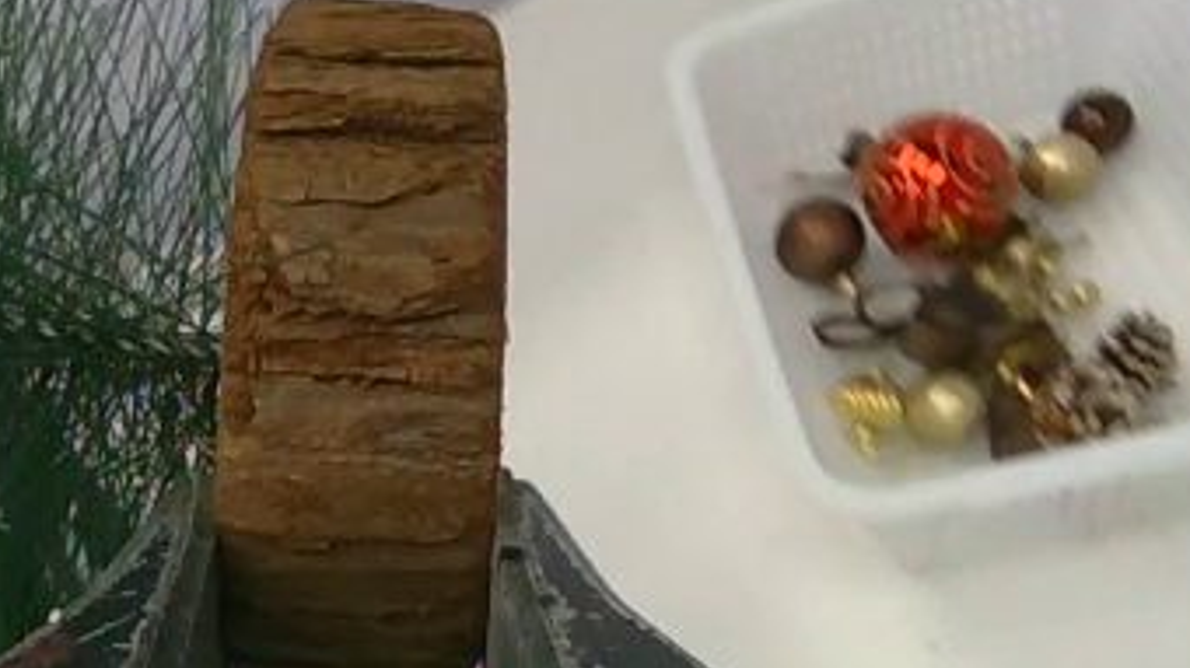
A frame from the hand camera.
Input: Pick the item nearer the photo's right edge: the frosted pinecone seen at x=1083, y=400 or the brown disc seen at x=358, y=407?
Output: the frosted pinecone
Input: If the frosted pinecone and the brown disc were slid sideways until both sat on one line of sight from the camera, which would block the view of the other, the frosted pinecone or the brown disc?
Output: the brown disc
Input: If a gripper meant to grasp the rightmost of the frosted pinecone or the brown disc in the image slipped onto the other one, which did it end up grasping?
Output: the brown disc
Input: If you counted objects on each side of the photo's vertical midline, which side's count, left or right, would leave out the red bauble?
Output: left
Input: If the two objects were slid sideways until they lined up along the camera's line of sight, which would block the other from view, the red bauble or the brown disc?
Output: the brown disc
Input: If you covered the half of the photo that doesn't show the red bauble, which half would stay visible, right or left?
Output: right
